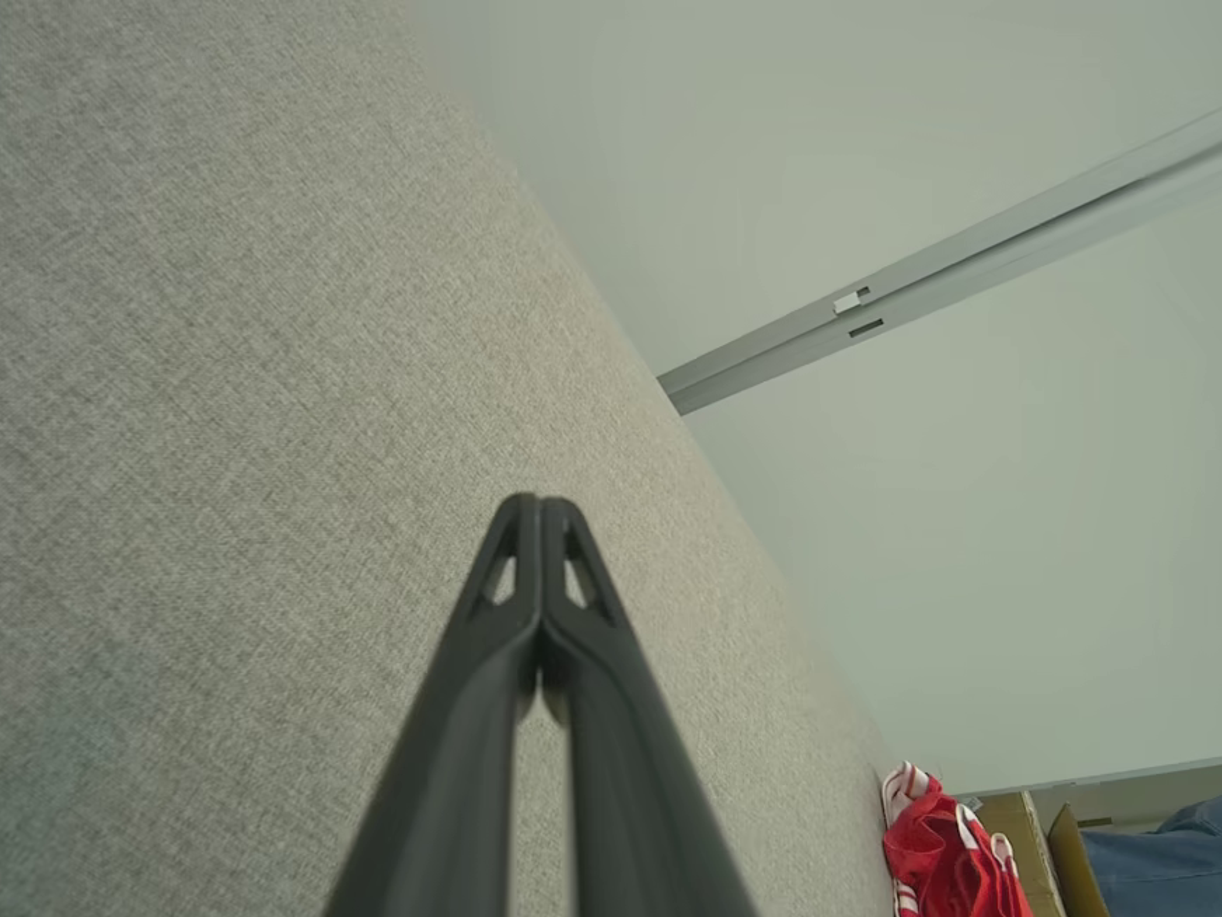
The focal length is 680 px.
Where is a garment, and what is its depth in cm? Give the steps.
Location: (959, 896)
Edge pixels: (896, 898), (1019, 879)
Apparent size = √((1019 - 896)² + (898 - 879)²) = 124 px
Physical size ≈ 8.0 cm
Depth = focal length × physical size / apparent size = 680 × 8.0 / 124 = 43.9 cm
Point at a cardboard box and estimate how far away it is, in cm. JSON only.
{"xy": [1048, 870], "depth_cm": 103.4}
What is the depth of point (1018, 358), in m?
0.631
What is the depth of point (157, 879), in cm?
12.0
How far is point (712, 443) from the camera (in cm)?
77.4
